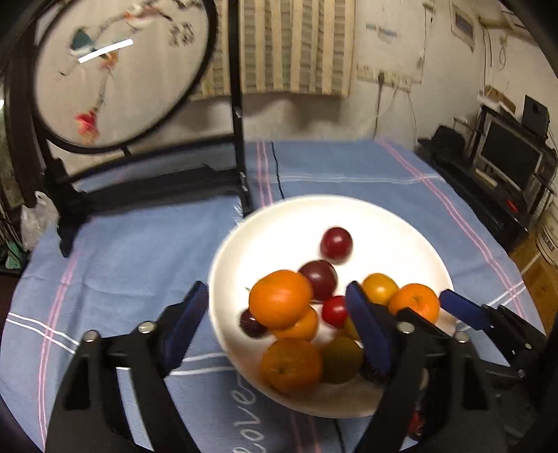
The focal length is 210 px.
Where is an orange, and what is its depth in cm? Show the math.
Position in the image: (279, 299)
Endpoints: (257, 321), (303, 275)
Apparent size = sqrt((303 - 257)**2 + (321 - 275)**2) = 65 px
Physical size ~ 4.6 cm
Distance from the camera = focal length * physical size / apparent size = 210 * 4.6 / 65 = 14.9 cm
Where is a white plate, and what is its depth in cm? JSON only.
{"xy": [281, 236], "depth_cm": 25.6}
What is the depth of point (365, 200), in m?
0.335
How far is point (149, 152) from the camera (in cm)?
25.1
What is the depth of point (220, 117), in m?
0.842
